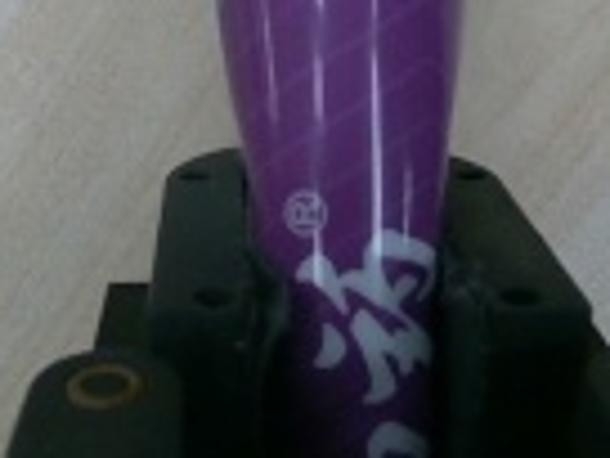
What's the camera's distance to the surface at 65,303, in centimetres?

11.1 centimetres.

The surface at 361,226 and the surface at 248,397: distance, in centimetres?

1.8 centimetres.

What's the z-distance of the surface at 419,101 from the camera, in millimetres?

85 millimetres.

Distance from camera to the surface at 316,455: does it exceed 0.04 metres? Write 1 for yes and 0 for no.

1

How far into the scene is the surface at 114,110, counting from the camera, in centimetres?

10.8 centimetres.

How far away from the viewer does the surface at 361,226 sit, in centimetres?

8.5 centimetres.

